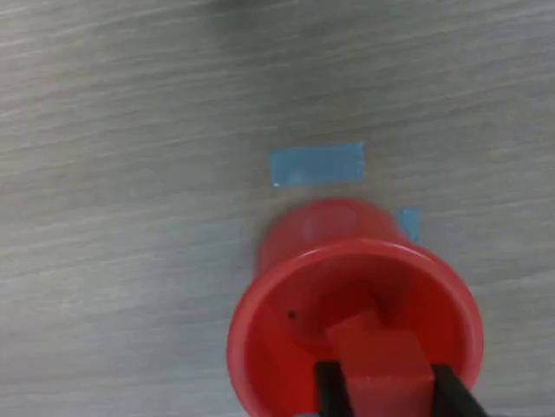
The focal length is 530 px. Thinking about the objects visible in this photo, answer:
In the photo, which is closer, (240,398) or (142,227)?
(240,398)

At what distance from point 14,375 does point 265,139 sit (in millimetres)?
187

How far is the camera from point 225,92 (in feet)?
0.777

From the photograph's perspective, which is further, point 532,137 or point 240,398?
point 532,137

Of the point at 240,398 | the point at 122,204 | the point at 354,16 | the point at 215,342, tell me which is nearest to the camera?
the point at 240,398

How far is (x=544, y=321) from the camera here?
0.915ft

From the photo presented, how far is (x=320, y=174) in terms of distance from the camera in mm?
250

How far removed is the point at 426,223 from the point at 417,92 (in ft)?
0.209

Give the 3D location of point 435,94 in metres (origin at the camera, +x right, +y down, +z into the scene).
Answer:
(0.071, -0.052, 0.238)

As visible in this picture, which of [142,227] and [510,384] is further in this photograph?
[510,384]

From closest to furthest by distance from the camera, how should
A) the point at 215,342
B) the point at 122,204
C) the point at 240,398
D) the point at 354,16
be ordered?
the point at 240,398
the point at 354,16
the point at 122,204
the point at 215,342

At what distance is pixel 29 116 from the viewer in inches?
9.44

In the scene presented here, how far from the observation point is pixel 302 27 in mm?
228

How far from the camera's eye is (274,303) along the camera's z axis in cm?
26.0

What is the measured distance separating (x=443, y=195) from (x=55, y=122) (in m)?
0.183

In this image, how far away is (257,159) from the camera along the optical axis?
24.8 centimetres

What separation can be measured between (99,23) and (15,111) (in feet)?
0.182

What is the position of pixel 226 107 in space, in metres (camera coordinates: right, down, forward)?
(-0.022, -0.046, 0.239)

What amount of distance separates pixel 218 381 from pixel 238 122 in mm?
142

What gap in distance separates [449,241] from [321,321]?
0.075m

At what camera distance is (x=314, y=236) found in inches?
7.64

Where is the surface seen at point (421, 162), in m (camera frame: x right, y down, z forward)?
(0.068, -0.023, 0.249)

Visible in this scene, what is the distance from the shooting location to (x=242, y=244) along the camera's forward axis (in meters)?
0.262
